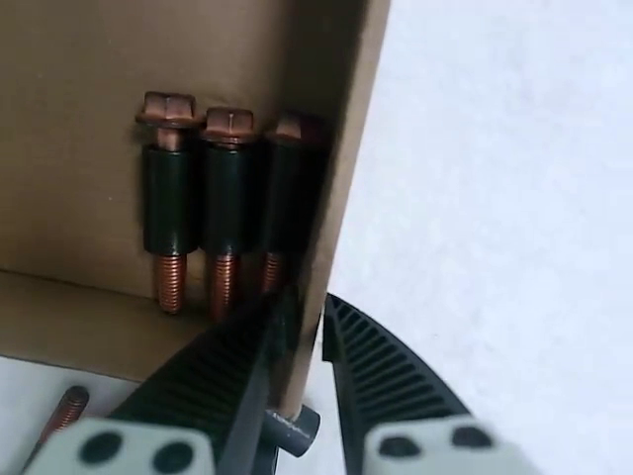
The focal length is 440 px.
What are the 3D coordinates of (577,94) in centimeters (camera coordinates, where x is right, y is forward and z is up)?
(7.9, 14.1, 4.5)

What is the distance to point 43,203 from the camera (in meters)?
0.161

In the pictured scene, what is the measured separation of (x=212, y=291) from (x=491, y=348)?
0.106 meters

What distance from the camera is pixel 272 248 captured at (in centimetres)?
14.5

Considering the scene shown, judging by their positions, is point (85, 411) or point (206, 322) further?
point (85, 411)

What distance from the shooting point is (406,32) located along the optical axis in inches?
5.53

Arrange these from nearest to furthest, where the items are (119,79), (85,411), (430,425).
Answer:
(430,425) → (119,79) → (85,411)

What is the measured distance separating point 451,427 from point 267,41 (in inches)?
4.74

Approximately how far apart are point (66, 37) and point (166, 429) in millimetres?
132

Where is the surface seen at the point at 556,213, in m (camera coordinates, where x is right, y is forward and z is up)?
(0.078, 0.152, 0.008)

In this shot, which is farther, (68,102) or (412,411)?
(68,102)

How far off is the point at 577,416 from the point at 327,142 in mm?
142

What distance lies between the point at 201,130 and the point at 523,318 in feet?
0.426

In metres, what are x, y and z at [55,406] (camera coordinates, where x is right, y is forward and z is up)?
(-0.118, 0.194, -0.073)

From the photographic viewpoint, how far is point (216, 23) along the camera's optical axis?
0.140 m

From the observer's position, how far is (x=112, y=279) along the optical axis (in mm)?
165

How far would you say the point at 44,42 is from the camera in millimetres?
146

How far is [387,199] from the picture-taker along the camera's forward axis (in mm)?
157

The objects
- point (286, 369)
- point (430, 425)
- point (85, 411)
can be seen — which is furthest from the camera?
point (85, 411)

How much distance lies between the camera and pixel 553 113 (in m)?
0.143

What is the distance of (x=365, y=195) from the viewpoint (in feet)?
0.515
